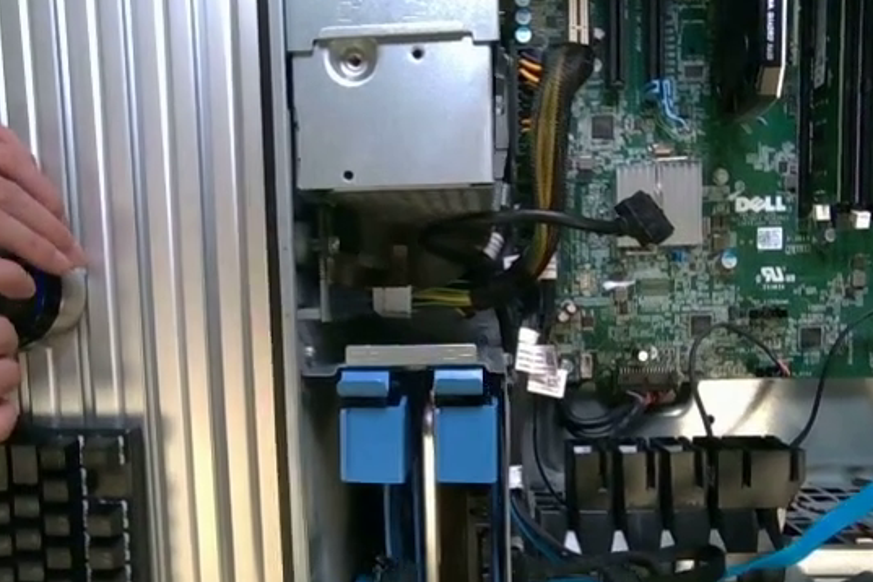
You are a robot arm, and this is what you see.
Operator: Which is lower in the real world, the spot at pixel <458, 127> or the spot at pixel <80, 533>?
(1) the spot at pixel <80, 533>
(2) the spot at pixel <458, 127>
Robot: 1
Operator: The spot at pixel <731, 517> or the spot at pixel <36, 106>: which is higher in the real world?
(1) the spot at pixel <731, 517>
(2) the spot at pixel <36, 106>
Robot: 1
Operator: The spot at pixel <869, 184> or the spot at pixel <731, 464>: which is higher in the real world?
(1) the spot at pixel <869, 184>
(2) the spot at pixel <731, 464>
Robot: 2
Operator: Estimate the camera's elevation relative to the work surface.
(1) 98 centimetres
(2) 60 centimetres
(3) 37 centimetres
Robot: 3
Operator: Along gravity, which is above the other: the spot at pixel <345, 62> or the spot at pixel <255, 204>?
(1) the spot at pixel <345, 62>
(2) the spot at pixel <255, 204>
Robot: 1
